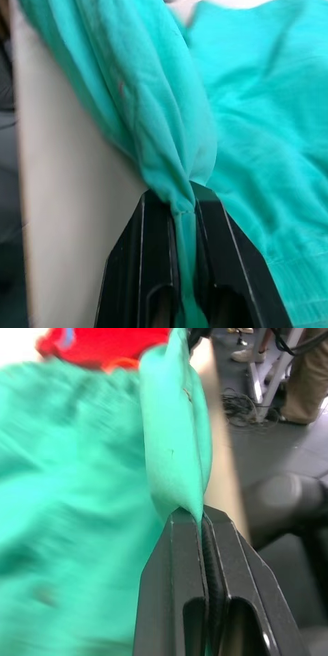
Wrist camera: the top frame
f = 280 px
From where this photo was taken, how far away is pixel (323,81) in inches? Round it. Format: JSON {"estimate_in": 7}
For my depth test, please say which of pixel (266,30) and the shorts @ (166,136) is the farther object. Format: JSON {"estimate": "pixel (266,30)"}
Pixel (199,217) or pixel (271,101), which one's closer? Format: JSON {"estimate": "pixel (199,217)"}
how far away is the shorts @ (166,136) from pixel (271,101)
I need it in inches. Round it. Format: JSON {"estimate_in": 6}
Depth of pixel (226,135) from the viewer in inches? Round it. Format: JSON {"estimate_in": 6}
